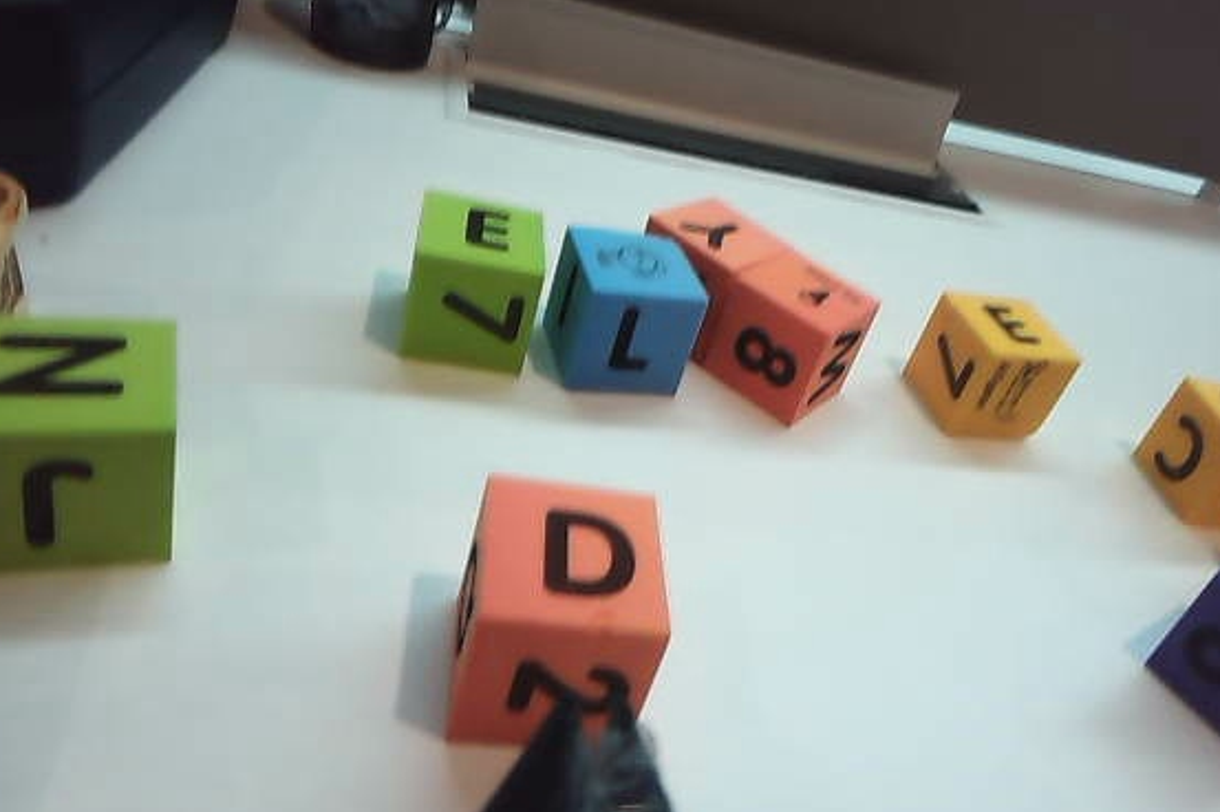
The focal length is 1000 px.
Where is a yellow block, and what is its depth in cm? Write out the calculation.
Location: (989, 365)
Edge pixels: (921, 335), (1055, 402)
Apparent size = sqrt((1055 - 921)**2 + (402 - 335)**2) = 150 px
Physical size ~ 6.9 cm
Distance from the camera = focal length * physical size / apparent size = 1000 * 6.9 / 150 = 46.0 cm
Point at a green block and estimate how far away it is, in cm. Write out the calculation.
Location: (479, 279)
Edge pixels: (459, 366), (491, 203)
Apparent size = sqrt((491 - 459)**2 + (366 - 203)**2) = 166 px
Physical size ~ 6.9 cm
Distance from the camera = focal length * physical size / apparent size = 1000 * 6.9 / 166 = 41.6 cm
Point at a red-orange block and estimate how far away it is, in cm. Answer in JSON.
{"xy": [561, 603], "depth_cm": 25.5}
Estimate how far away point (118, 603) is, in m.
0.277
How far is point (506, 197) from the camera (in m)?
0.541
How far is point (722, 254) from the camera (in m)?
0.442
